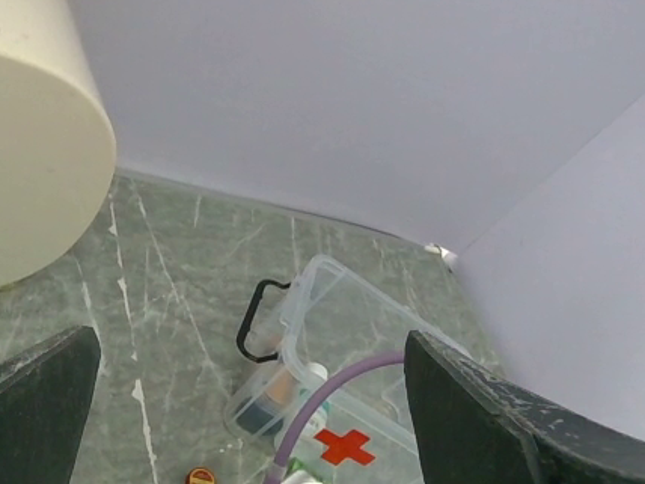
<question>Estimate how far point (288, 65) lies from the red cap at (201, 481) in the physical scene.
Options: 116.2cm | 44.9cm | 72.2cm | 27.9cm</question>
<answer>44.9cm</answer>
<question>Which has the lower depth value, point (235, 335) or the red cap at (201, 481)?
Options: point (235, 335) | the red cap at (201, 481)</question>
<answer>the red cap at (201, 481)</answer>
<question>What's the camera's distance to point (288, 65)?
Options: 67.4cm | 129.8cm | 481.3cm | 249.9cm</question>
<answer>67.4cm</answer>
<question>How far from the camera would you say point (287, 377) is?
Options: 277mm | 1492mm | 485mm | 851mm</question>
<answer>485mm</answer>
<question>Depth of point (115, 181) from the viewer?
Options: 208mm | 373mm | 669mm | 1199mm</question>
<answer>669mm</answer>
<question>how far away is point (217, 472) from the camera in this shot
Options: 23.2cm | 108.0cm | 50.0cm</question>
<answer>50.0cm</answer>
